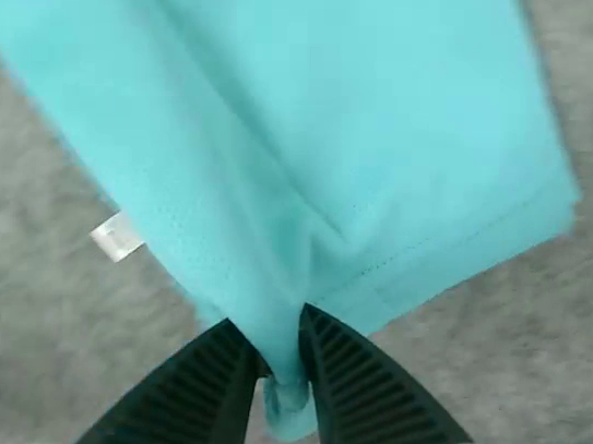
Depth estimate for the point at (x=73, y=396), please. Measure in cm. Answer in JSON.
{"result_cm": 22.1}

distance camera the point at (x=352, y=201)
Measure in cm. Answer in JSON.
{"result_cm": 16.8}

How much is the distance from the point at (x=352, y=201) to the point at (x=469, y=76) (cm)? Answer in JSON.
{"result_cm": 5.5}

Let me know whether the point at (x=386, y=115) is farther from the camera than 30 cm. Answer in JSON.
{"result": false}

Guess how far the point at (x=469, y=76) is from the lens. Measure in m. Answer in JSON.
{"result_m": 0.156}

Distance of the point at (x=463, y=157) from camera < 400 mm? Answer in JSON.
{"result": true}

